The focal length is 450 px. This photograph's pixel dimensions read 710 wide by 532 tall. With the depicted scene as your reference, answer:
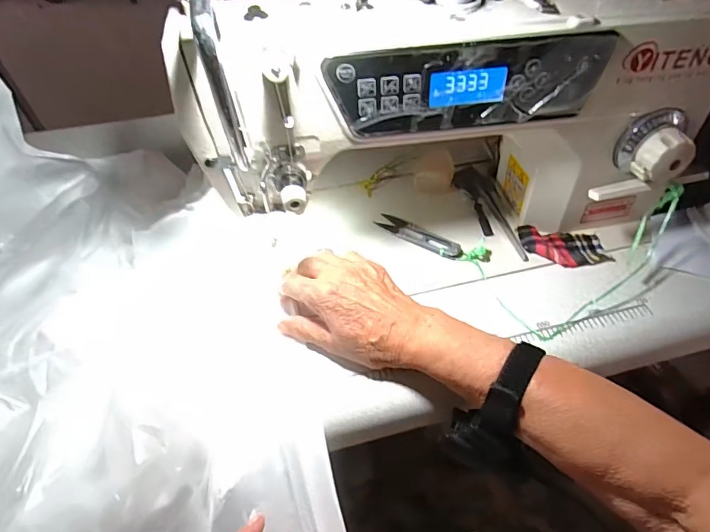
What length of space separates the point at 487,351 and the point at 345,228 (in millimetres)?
213

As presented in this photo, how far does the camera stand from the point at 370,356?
1.132 ft

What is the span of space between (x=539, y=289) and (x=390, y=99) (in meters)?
0.221

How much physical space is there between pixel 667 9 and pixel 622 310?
23.8 cm

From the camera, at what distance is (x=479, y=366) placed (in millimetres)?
309

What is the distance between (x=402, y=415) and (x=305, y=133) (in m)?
0.227

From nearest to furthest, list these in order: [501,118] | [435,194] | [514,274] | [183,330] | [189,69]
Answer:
1. [189,69]
2. [501,118]
3. [183,330]
4. [514,274]
5. [435,194]

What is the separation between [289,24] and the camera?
0.297m

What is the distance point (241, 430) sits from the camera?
33.4 centimetres

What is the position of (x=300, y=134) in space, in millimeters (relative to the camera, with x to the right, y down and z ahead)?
(-38, -95, 328)

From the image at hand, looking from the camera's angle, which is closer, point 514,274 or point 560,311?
point 560,311

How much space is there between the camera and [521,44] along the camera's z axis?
0.965 ft

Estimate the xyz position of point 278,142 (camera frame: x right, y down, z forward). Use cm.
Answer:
(-5.4, -8.8, 32.8)

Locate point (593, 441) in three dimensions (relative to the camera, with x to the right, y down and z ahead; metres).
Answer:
(0.146, 0.107, 0.261)

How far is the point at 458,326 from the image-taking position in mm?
338

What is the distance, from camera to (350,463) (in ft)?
2.725

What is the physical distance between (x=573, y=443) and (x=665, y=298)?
0.662 feet

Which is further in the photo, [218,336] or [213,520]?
[218,336]

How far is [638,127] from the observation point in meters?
0.356

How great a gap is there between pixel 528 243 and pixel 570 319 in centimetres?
9.3

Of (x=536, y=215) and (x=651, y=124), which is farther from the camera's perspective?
(x=536, y=215)

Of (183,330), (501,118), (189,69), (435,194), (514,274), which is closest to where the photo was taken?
(189,69)

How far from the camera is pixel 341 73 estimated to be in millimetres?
294
